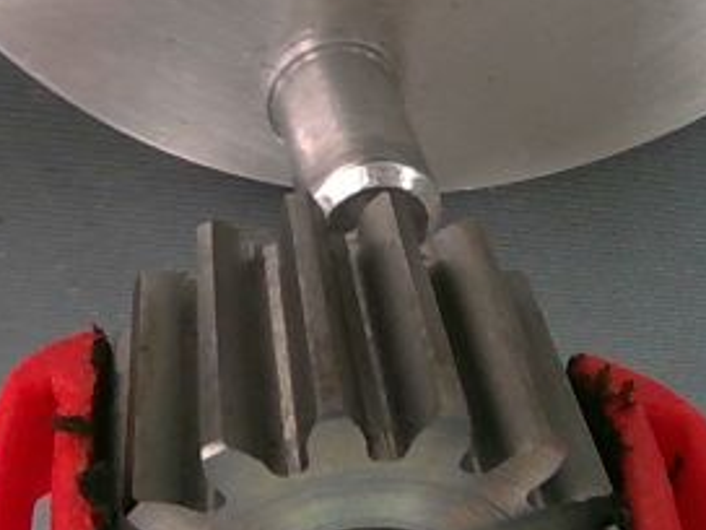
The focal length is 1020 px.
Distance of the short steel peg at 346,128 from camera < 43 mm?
no
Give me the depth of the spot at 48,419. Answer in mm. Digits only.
85
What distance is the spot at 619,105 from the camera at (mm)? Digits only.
134
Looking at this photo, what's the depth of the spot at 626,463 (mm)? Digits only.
85
